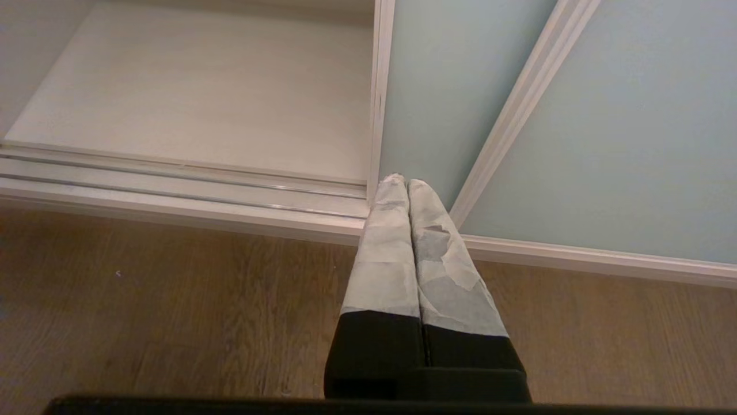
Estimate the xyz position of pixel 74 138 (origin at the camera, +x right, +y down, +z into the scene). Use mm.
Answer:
(-571, -136, 709)

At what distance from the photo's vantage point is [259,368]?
621 millimetres

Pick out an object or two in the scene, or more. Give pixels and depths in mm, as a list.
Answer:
- wooden floor (172, 305): 658 mm

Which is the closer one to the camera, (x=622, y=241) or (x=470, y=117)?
(x=470, y=117)

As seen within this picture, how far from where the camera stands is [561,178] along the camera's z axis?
1.561ft

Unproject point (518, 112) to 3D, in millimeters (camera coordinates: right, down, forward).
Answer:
(149, -97, 373)

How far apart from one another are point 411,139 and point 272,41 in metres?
0.533

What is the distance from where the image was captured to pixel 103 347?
0.623m

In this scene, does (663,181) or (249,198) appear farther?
(249,198)

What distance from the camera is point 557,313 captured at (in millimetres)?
682

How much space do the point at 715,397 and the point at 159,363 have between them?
951mm

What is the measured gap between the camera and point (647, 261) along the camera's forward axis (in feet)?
2.184

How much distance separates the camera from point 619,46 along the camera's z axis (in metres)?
0.306

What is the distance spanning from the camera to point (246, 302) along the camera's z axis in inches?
26.26

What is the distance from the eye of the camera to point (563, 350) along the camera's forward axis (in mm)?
655

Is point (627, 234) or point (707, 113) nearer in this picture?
point (707, 113)

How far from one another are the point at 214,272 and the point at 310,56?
50.5 centimetres

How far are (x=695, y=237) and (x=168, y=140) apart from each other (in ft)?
3.078
